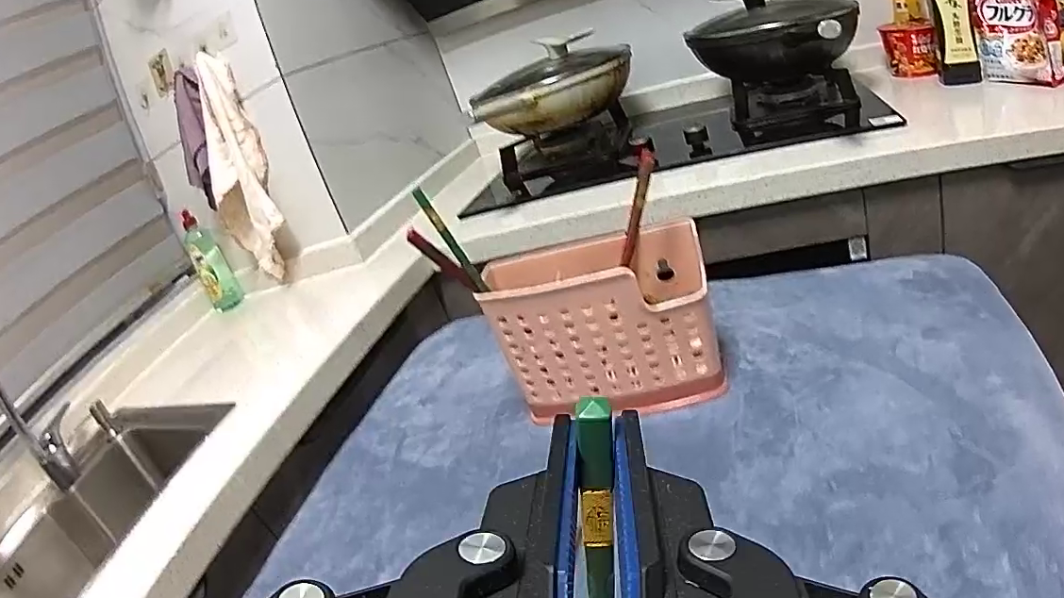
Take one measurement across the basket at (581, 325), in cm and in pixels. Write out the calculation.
Physical span ≈ 17.9 cm
Opposite edges: (502, 350), (708, 306)
Span in the image = √((708 − 502)² + (350 − 306)²) = 211 px
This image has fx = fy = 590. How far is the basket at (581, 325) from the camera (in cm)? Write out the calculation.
Depth = focal length × physical span / span in the image = 590 × 17.9 / 211 = 50.1 cm
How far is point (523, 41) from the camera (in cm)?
128.8
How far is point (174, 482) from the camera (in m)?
0.51
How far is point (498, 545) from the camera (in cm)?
7.3
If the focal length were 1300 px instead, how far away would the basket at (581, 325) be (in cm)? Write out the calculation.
Depth = focal length × physical span / span in the image = 1300 × 17.9 / 211 = 110.3 cm
